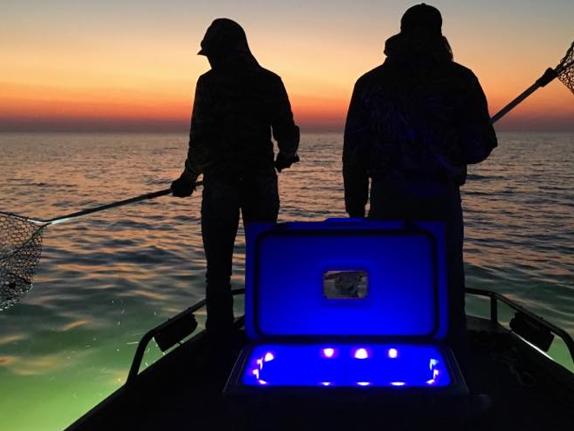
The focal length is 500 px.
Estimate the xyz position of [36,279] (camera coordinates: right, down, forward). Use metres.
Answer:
(-5.92, 1.51, 12.40)

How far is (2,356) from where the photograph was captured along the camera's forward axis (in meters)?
7.84

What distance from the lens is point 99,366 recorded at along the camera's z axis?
753cm

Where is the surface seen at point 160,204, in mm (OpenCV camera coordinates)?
(-7201, -622, 29428)

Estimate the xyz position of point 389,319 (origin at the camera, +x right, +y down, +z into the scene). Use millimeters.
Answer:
(533, 538, 2584)

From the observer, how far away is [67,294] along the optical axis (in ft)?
37.1

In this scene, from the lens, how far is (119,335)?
9039 mm

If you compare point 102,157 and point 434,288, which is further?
point 102,157

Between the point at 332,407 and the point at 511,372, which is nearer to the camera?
the point at 332,407

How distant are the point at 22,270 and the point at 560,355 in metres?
6.80

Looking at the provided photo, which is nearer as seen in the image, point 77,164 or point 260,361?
point 260,361

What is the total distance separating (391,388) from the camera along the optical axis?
208 centimetres

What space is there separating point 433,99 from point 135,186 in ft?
122

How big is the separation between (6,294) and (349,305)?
283 centimetres

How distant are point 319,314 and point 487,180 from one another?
43.1 m

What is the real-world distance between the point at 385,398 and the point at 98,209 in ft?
11.0

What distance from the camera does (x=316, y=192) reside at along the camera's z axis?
122 feet

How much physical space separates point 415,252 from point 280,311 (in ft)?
2.50

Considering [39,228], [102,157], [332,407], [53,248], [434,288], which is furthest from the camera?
[102,157]

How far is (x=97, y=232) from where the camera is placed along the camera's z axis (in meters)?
19.4

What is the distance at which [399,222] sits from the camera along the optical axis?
2658 mm

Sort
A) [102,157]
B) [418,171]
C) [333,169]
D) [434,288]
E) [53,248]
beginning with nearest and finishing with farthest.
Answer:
[434,288] → [418,171] → [53,248] → [333,169] → [102,157]

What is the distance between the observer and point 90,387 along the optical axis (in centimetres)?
670
